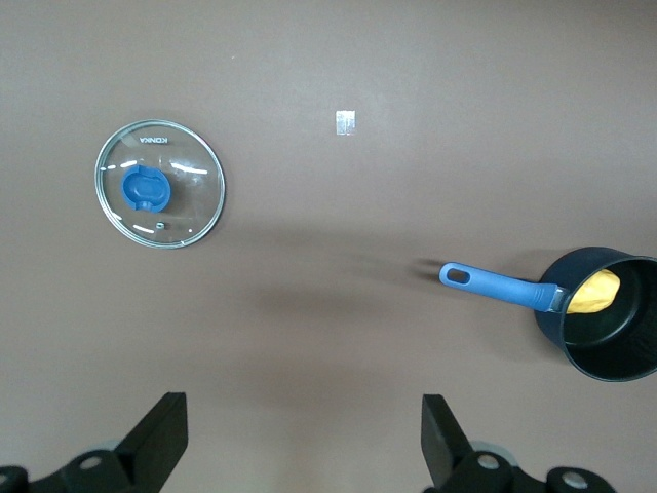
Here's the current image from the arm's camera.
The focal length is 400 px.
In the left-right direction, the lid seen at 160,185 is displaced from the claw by 20.0 cm left.
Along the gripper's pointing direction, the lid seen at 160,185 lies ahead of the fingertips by 33.3 cm.
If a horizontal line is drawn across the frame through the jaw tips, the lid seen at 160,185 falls above it.
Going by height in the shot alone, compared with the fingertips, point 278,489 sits lower.
